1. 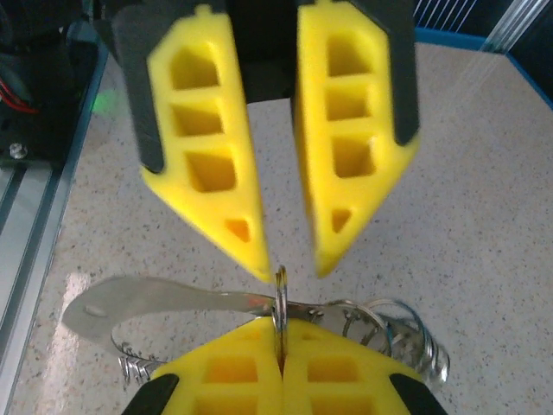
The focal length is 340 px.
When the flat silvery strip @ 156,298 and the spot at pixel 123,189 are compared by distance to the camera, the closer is the flat silvery strip @ 156,298.
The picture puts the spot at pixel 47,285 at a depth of 10.0 inches.
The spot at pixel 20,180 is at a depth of 11.8 inches.
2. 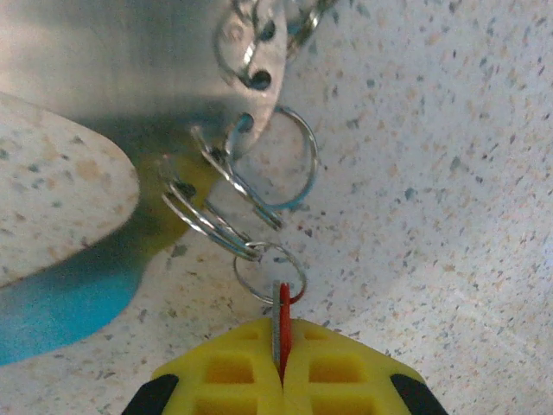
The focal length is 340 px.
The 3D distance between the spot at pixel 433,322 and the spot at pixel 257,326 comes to 3.5 inches.
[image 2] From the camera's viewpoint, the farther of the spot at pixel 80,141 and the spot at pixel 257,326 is the spot at pixel 257,326.
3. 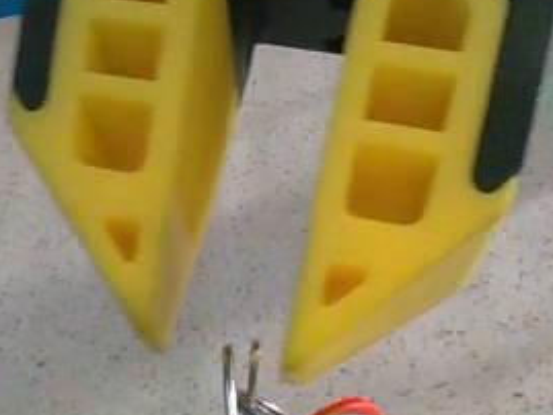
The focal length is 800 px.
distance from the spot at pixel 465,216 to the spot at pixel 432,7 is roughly 1.2 inches
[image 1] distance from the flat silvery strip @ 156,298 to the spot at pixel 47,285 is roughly 3.2 inches
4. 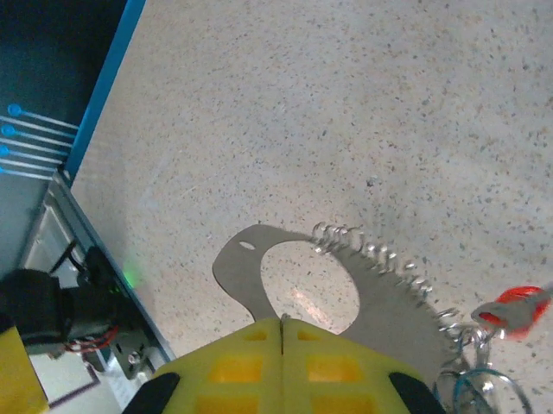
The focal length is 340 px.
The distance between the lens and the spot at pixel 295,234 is 12.2 inches.
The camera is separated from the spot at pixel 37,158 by 23.4 inches.
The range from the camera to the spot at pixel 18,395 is 4.8 inches.
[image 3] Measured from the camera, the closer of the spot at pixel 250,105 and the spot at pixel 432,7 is the spot at pixel 432,7.
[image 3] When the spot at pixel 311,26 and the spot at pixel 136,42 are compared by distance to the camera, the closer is the spot at pixel 136,42.
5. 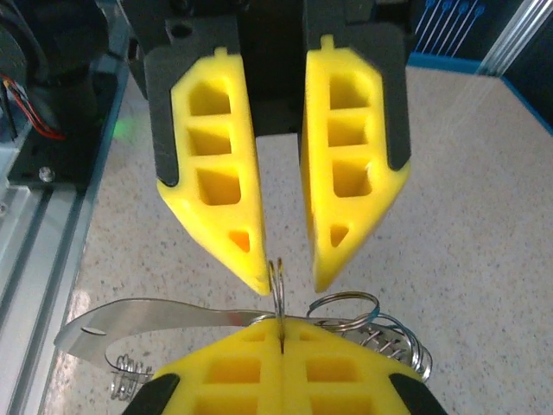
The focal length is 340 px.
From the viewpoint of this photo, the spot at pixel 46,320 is 10.2 inches away.
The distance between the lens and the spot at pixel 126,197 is 13.5 inches.
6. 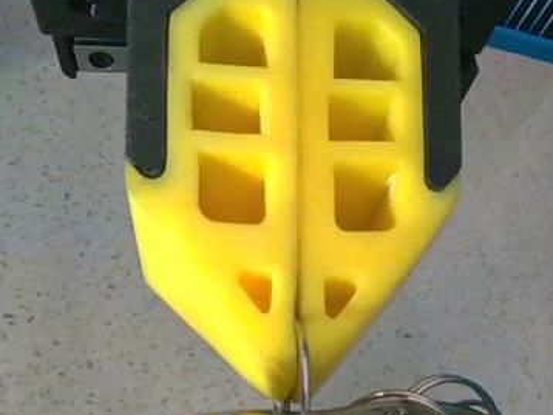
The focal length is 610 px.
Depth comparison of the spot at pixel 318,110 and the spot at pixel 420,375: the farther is the spot at pixel 420,375.
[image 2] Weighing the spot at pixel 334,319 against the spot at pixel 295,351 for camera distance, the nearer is the spot at pixel 295,351.
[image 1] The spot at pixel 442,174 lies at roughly 16.5 inches from the camera.
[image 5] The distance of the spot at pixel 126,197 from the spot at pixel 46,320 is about 5.2 inches.
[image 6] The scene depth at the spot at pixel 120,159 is 15.4 inches.
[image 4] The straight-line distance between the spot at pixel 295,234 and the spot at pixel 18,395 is 8.7 inches.
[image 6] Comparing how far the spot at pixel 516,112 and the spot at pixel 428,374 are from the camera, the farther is the spot at pixel 516,112.
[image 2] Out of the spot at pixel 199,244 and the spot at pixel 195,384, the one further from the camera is the spot at pixel 199,244.
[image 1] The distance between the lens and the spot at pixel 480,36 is 28.1 inches.
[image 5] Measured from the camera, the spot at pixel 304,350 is 2.8 inches away.
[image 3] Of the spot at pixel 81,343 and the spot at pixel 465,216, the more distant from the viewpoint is the spot at pixel 81,343.
